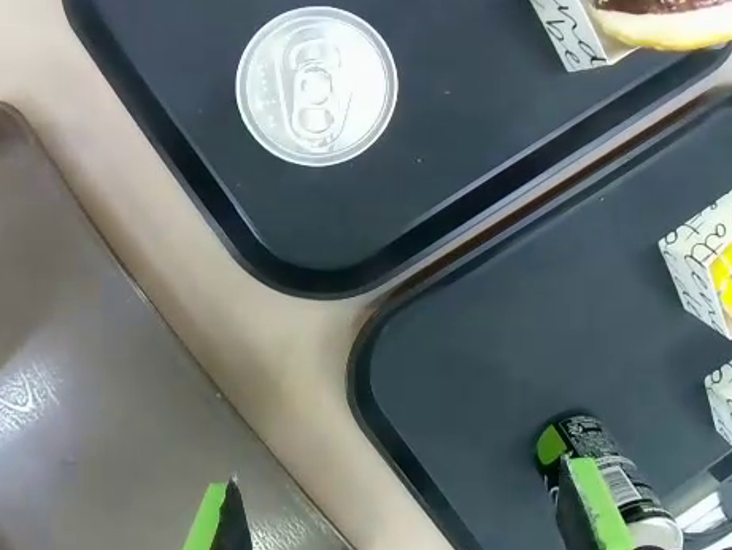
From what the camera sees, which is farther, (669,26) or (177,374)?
(177,374)

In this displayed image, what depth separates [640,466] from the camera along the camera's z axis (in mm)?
361

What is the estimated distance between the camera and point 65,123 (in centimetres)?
28.1

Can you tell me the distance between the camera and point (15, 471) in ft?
1.112

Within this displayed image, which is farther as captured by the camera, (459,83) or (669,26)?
(459,83)

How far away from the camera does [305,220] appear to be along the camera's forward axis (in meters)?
0.303

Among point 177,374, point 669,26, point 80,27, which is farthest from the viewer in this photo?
point 177,374

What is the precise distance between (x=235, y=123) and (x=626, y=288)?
242 millimetres

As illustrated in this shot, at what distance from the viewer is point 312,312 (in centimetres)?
31.9

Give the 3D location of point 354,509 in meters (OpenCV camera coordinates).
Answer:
(-0.007, 0.155, 0.358)

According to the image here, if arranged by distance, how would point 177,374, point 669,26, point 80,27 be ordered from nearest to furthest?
point 669,26 < point 80,27 < point 177,374

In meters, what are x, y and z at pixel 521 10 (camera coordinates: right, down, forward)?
(0.081, -0.141, 0.276)

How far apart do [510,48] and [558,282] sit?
0.134m

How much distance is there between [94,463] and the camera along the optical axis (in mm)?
339

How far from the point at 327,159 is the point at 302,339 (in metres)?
0.102

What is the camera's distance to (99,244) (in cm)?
29.9

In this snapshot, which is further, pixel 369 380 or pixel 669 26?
pixel 369 380

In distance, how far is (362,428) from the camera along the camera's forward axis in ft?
1.092

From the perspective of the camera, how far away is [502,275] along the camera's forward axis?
316 mm

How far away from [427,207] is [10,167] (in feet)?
0.786

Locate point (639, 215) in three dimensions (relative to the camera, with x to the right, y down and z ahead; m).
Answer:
(0.159, -0.038, 0.310)

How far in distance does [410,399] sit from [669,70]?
0.816 feet

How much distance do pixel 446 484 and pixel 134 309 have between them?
0.738 feet
